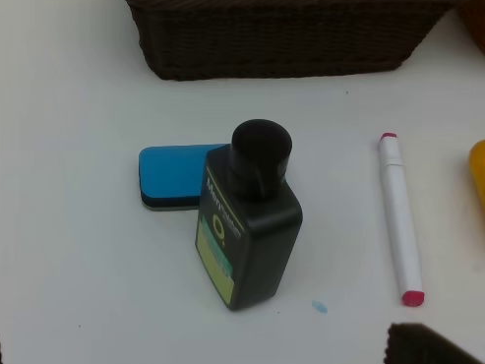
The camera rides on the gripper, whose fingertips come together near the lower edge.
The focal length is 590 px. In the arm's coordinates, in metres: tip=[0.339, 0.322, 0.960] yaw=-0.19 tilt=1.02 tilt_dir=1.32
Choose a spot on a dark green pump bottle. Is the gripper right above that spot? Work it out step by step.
Dark green pump bottle: at (249, 228)
Spot straight below the gripper: below the image
Gap right in the image: about 0.052 m
Gap up in the image: about 0.125 m
Image right, in the arm's axes = (cos(yaw), sin(yaw)) = (cos(-0.19), sin(-0.19)) = (0.982, -0.189)
Image up, in the arm's axes = (-sin(yaw), cos(yaw)) = (0.189, 0.982)
Move = gap right * image right + gap up * image up = 0.052 * (0.982, -0.189) + 0.125 * (0.189, 0.982) = (0.075, 0.113) m
Goal = tip + move = (0.339, 0.322) + (0.075, 0.113) = (0.414, 0.435) m
Length of the move = sqrt(0.075^2 + 0.113^2) = 0.136 m
Lined up (within 0.02 m)? 0.136 >= 0.02, so no
